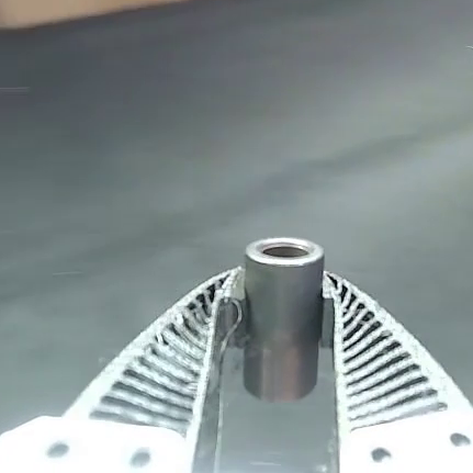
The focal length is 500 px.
Question: I'd like to know the width of the sleeve at column 282, row 325.
Answer: 1.8 centimeters.

Question: From this vantage point, how far off is the sleeve at column 282, row 325?
[A] 7.4 centimeters
[B] 11.6 centimeters
Answer: [B]

Question: Give the true size of the sleeve at column 282, row 325 along its longest axis.
[A] 1.0 centimeters
[B] 2.5 centimeters
[C] 3.9 centimeters
[D] 1.5 centimeters
Answer: [C]

